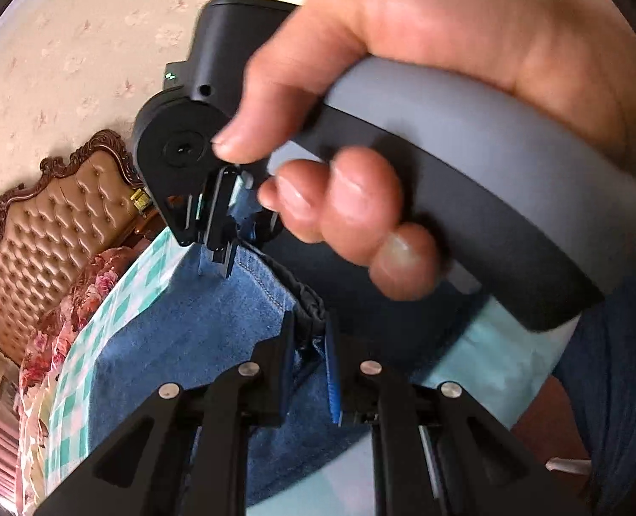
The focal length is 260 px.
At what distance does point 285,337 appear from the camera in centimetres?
10.2

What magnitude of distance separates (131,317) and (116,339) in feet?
0.338

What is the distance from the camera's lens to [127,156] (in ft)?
3.640

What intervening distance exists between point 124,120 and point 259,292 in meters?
1.582

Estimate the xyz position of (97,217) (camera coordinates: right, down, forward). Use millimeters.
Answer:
(-1282, -228, 1107)

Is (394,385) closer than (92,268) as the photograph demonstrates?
Yes

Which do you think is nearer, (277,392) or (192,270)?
(277,392)

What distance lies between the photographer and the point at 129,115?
103.3cm

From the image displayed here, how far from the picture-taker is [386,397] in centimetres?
6.7

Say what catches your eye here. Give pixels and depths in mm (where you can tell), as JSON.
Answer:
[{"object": "tufted tan headboard", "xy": [54, 226]}, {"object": "green-and-white checked sheet", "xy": [130, 298], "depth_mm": 370}]

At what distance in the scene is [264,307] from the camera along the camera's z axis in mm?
172

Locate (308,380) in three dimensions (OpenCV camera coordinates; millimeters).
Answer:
(-5, 65, 127)

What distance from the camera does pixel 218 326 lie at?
0.596ft

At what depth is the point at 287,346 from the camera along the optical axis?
0.097m

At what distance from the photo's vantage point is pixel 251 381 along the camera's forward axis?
0.246 feet

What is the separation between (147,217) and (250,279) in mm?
1083

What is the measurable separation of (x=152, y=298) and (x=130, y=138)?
1.382m

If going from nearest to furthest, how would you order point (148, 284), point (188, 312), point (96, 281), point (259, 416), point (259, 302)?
point (259, 416), point (259, 302), point (188, 312), point (148, 284), point (96, 281)
